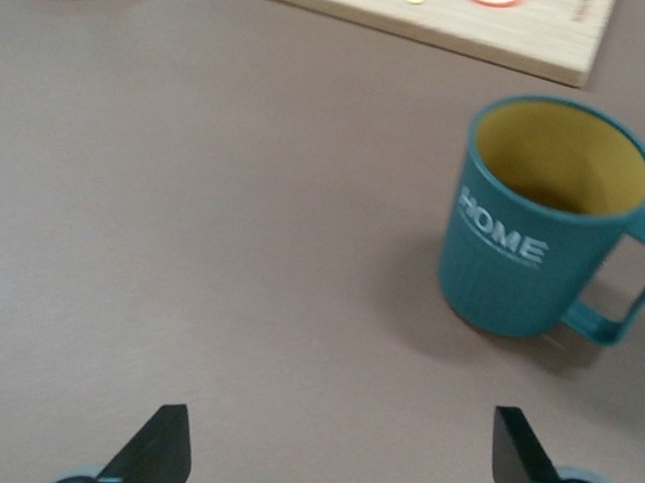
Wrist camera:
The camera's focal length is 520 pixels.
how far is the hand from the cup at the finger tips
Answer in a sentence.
The gap between the jaw tips and the cup is about 17.5 centimeters.
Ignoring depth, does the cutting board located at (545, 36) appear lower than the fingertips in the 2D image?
No.
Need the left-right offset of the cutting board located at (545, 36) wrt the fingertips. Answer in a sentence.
Compared with the fingertips, the cutting board located at (545, 36) sits off to the side by 16.4 centimeters to the right.
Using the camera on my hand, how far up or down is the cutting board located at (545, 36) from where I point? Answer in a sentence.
In the gripper's frame, the cutting board located at (545, 36) sits relative to its pointing line, up or down, at 21.8 centimeters up.
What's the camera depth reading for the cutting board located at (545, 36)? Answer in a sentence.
In this image, the depth of the cutting board located at (545, 36) is roughly 45.9 centimeters.
